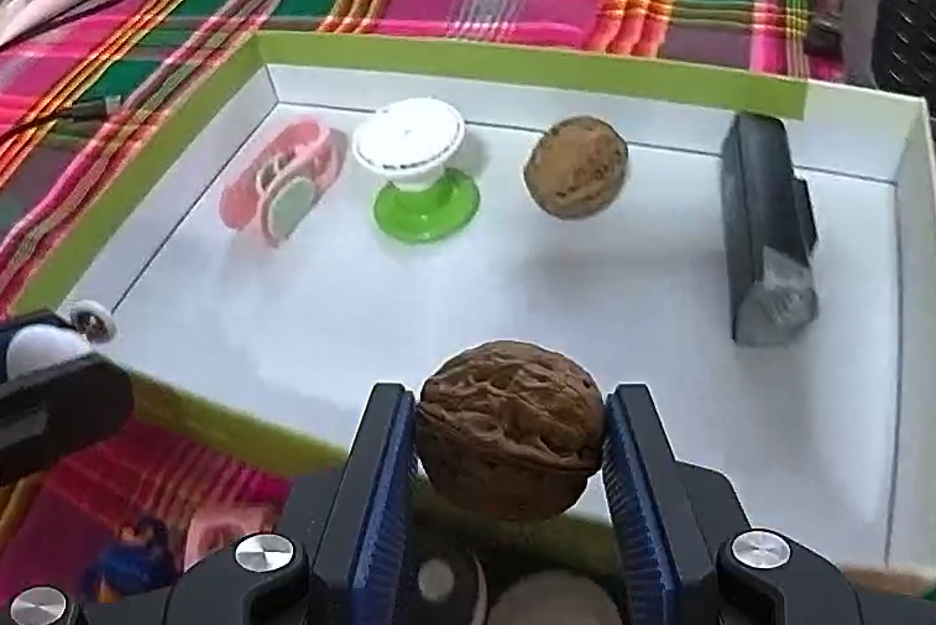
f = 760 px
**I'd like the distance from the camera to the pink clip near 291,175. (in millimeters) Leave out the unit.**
242

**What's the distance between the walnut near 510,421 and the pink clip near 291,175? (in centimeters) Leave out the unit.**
15.7

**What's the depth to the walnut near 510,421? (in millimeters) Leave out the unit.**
108

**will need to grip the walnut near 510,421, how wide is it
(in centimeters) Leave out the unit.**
2.8

